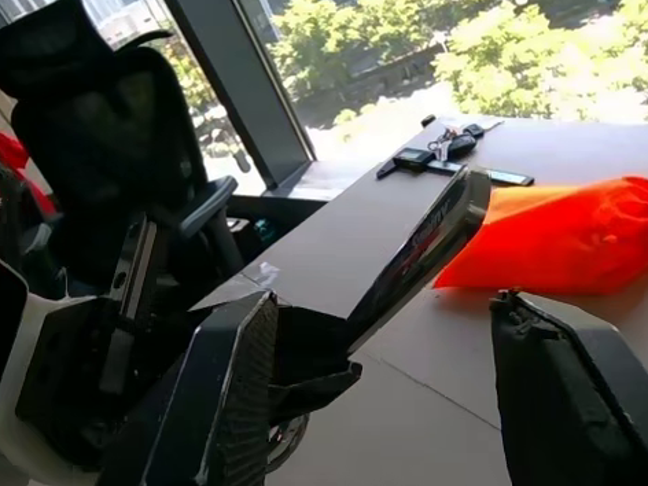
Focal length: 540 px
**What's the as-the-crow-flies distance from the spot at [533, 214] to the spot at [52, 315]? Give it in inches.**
14.5 inches.

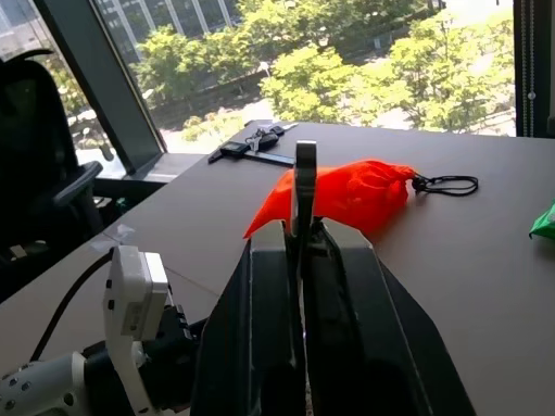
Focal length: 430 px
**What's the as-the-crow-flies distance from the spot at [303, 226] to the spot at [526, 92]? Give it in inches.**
31.9 inches.

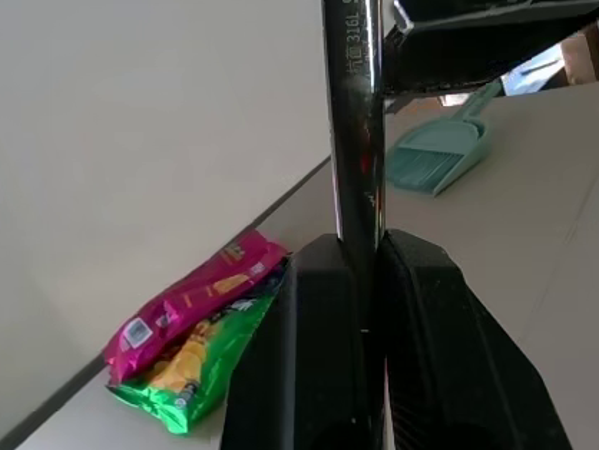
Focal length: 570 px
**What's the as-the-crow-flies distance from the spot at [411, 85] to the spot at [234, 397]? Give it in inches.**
2.5 inches.

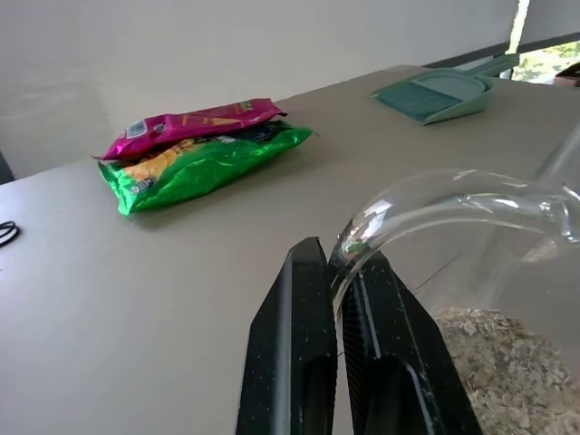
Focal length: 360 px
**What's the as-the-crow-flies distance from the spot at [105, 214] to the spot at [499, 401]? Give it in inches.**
13.0 inches.

